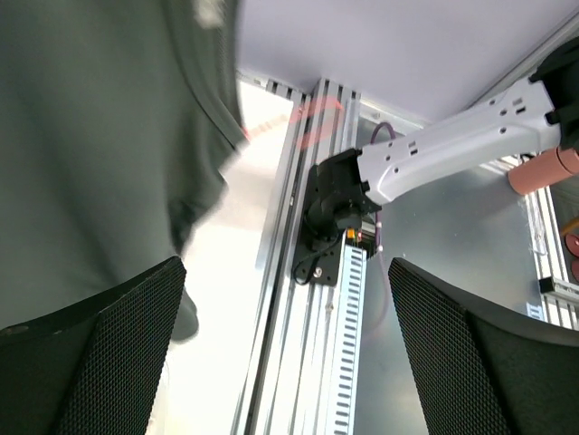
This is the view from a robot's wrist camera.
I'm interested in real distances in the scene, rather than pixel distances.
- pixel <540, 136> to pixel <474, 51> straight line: 34.9 cm
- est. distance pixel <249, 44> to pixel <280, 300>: 47.2 cm
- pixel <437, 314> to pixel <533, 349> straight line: 3.9 cm
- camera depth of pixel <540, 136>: 32.3 cm
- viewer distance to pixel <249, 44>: 65.3 cm
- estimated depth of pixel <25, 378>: 6.0 cm
